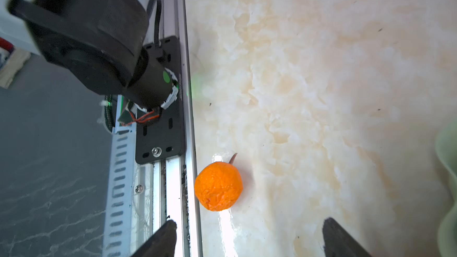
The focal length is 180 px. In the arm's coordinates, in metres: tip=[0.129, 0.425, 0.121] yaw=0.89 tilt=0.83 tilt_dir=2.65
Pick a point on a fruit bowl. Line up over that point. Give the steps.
Fruit bowl: pixel (456, 156)
Going straight down, the gripper lands at: (267, 210)
Offset right in the picture ≈ 0.161 m
Offset up in the picture ≈ 0.043 m
Picture right, in the arm's axes = (cos(yaw), sin(yaw)) = (cos(0.89), sin(0.89)) = (0.629, 0.777)
Picture up, in the arm's axes = (-sin(yaw), cos(yaw)) = (-0.777, 0.629)
Move = offset right * picture right + offset up * picture up = 0.161 * (0.629, 0.777) + 0.043 * (-0.777, 0.629) = (0.068, 0.152) m
Target = tip + move = (0.129, 0.425) + (0.068, 0.152) = (0.197, 0.577) m
Length of the move = sqrt(0.068^2 + 0.152^2) = 0.167 m
Lined up before moving (within 0.02 m)? 0.167 >= 0.02, so no
